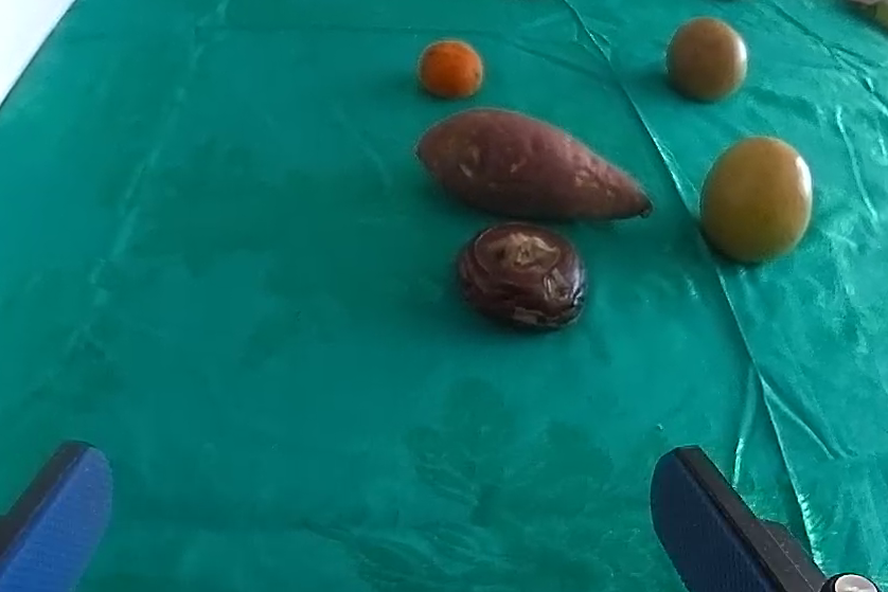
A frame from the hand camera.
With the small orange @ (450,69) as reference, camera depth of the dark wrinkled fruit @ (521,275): closer.
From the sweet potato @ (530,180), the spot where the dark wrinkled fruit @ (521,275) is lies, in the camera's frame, 0.4 in to the left, 1.4 in down and 1.1 in back.
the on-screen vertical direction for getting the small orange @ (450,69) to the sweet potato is down
